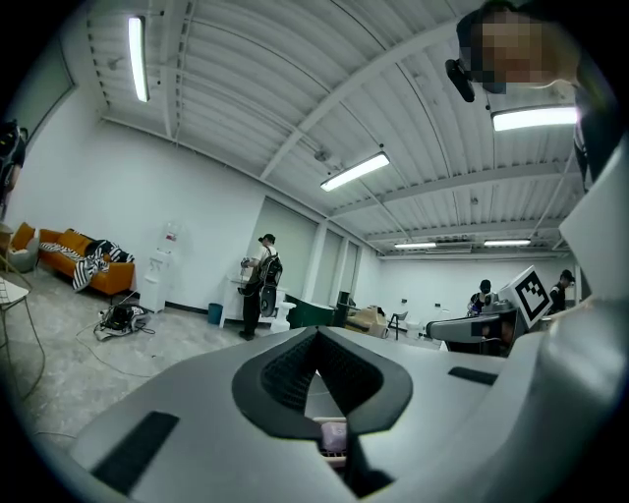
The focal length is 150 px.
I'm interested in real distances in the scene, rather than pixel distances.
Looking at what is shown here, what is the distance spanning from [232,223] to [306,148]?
186.8cm

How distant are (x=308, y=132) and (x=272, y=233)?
2.092m

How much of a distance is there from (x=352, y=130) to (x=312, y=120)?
55.5cm

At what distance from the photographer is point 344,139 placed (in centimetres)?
175.5

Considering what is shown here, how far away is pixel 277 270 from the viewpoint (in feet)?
6.740

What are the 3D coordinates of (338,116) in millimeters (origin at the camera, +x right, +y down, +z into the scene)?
(305, -1693, 1422)

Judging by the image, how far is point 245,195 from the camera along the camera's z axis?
107.61 inches

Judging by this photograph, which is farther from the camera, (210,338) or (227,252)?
(227,252)

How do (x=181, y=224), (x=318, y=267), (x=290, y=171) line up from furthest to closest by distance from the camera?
1. (x=318, y=267)
2. (x=290, y=171)
3. (x=181, y=224)

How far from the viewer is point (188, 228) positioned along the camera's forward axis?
209.0cm

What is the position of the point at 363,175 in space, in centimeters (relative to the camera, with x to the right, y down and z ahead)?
(87.0, -138.7, 236.3)

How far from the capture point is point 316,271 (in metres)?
3.771

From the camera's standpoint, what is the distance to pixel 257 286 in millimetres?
2001

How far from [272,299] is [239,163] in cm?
258.1

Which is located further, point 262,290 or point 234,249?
point 234,249

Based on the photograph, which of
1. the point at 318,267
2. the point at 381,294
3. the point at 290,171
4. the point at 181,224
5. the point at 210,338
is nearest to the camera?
the point at 210,338

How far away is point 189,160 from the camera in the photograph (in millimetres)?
1999

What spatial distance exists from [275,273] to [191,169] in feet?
8.256

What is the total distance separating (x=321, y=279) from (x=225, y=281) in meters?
2.421

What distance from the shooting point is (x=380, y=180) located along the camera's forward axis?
7.704 ft

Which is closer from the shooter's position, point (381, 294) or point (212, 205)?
point (212, 205)

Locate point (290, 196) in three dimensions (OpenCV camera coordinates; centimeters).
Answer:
(-55.7, -136.4, 339.0)

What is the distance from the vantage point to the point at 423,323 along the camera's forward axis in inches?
149.20
